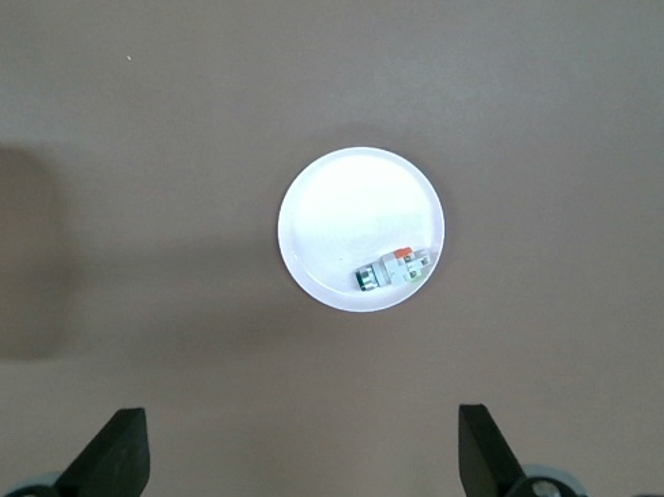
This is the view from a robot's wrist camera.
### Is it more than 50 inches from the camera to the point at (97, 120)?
Nope

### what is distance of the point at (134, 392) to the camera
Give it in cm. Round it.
Approximately 64 centimeters.

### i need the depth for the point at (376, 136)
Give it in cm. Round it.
Somewhere near 58 centimeters.

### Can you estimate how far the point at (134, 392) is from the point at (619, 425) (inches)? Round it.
Close to 23 inches.

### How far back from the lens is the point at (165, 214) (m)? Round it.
Roughly 0.61 meters from the viewpoint.

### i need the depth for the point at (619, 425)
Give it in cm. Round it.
About 64 centimeters.

